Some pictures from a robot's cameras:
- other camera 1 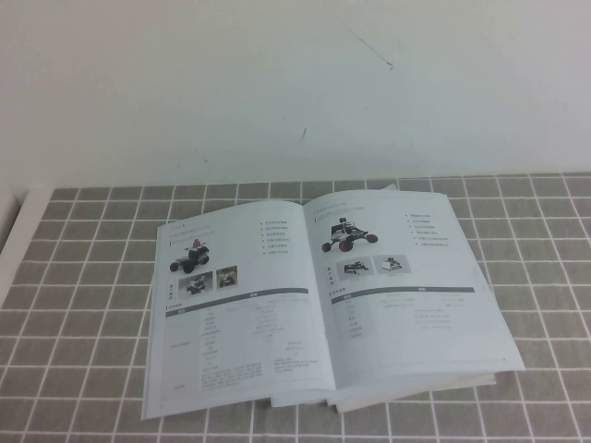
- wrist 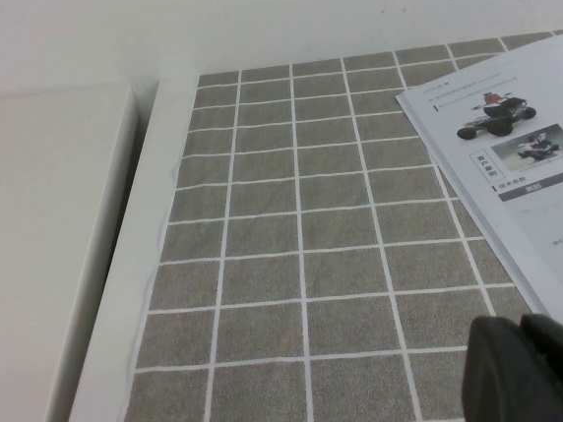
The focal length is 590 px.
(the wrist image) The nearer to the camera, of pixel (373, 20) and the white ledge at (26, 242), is the white ledge at (26, 242).
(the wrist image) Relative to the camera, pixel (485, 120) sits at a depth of 43.8cm.
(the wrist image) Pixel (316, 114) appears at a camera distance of 49.7cm.
